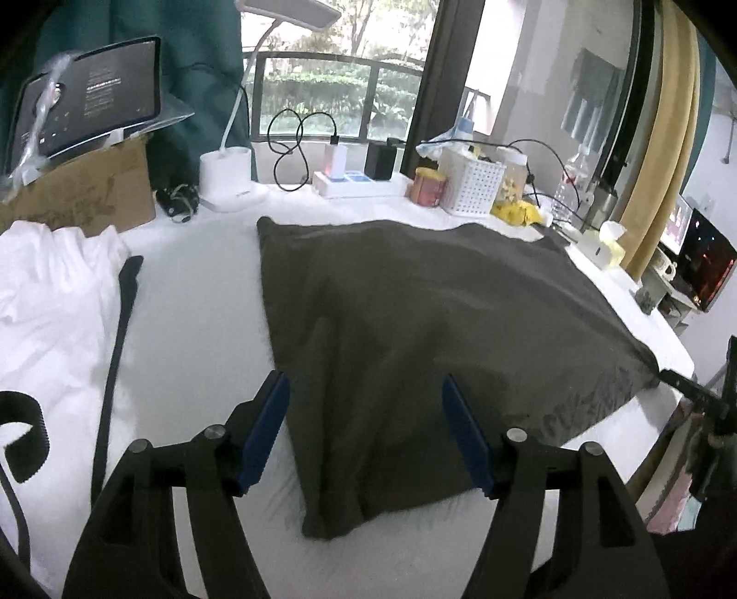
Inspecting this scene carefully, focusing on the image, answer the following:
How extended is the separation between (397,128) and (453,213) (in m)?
1.816

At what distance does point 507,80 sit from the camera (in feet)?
4.794

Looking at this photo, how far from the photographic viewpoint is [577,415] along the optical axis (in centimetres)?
19.7

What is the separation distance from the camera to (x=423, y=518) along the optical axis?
0.448ft

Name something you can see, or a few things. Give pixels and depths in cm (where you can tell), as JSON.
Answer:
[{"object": "dark olive garment", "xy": [438, 300], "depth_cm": 28.1}, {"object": "cardboard box", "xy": [78, 189]}, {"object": "white table cover", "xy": [193, 300], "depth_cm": 22.7}, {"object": "black strap", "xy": [114, 370]}]

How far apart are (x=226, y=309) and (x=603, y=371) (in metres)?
0.410

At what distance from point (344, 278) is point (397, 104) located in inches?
81.21

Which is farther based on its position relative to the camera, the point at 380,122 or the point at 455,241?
the point at 380,122

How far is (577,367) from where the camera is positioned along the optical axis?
238mm

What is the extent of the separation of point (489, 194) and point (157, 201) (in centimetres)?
57.3

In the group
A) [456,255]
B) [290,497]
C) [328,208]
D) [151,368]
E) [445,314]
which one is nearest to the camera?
[290,497]

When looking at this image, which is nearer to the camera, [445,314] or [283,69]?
[445,314]

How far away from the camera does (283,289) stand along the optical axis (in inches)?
9.71

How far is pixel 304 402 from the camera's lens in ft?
0.574

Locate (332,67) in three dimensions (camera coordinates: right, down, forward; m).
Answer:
(-0.230, -1.575, 1.381)

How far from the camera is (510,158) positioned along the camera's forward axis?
42.3 centimetres

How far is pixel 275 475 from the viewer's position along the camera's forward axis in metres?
0.144

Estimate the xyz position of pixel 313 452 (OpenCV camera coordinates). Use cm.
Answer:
(-3.2, 8.8, 15.0)
